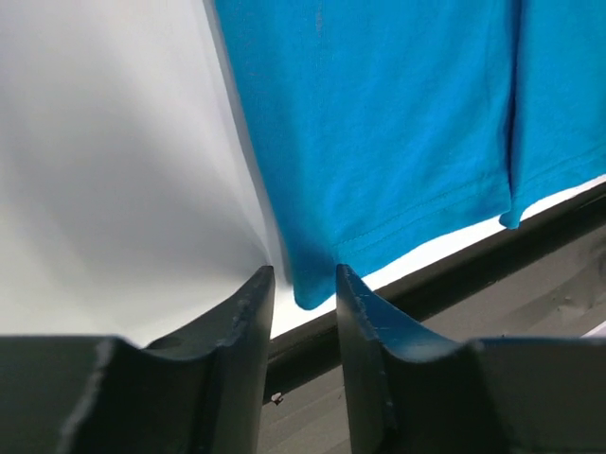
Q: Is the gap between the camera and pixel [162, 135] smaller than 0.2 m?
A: yes
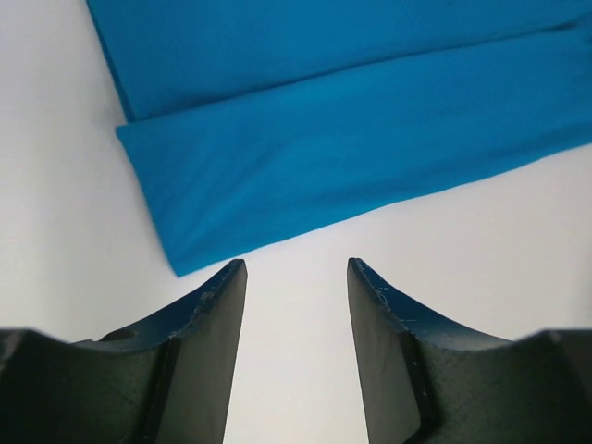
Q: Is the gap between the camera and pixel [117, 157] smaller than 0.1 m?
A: no
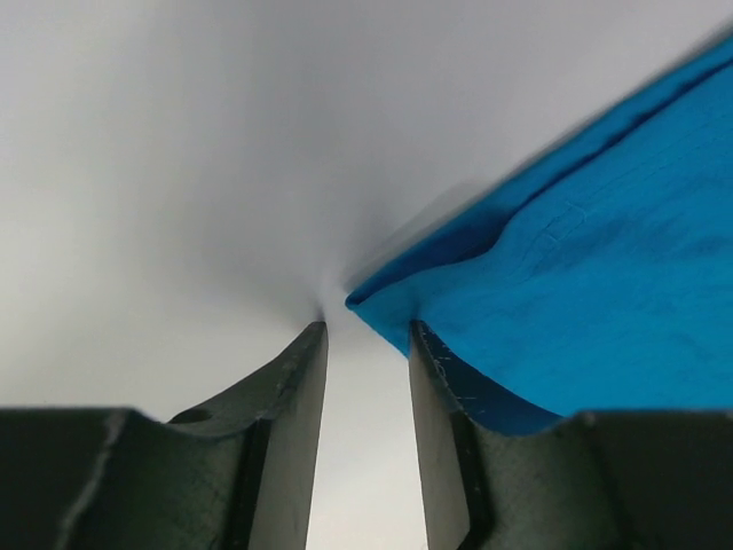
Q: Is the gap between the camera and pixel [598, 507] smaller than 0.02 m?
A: no
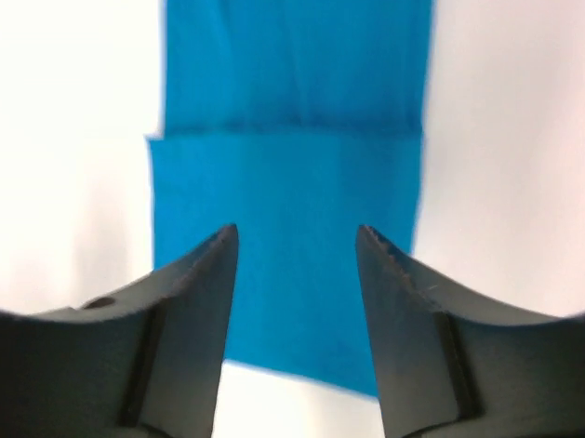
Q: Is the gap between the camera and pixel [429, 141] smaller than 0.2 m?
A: no
